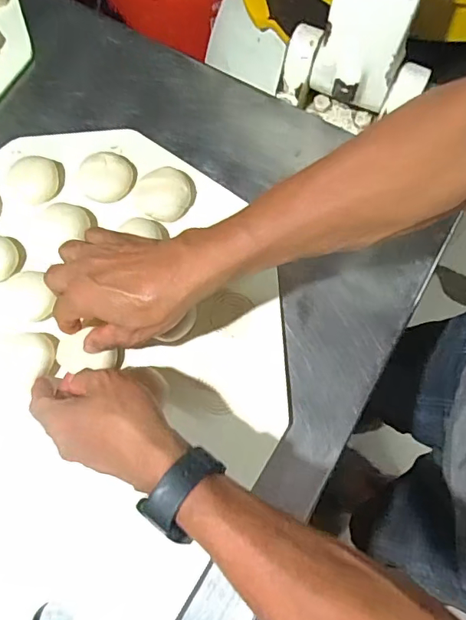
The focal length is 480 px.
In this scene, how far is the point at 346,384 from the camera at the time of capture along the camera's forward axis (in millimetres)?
443

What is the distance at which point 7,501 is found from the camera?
1.348 ft

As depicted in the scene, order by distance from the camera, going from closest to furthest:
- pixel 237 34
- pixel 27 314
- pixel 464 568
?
pixel 27 314 → pixel 464 568 → pixel 237 34

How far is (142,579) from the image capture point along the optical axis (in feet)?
1.321

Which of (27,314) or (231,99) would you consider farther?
(231,99)

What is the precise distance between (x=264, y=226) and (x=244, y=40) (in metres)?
0.429

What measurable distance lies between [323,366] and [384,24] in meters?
0.313

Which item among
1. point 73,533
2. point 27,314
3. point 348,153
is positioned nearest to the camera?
point 348,153

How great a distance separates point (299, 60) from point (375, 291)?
0.251 metres

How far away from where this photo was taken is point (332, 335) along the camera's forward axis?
0.453 metres

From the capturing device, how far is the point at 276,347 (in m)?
0.444

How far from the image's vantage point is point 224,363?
44.0cm

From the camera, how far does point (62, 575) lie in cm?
40.0

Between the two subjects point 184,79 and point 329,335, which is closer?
point 329,335

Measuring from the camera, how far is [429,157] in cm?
29.3

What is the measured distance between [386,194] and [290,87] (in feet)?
0.877

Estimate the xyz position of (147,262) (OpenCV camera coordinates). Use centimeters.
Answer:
(-6.3, -3.5, 35.6)

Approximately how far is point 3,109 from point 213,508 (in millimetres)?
476

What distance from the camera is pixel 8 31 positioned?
0.535m

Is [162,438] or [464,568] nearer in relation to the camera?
[162,438]

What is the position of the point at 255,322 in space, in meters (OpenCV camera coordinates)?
(0.021, 0.012, 0.449)

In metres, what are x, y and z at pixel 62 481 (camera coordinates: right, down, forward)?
(-0.148, 0.149, 0.418)

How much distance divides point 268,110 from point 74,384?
0.352 m
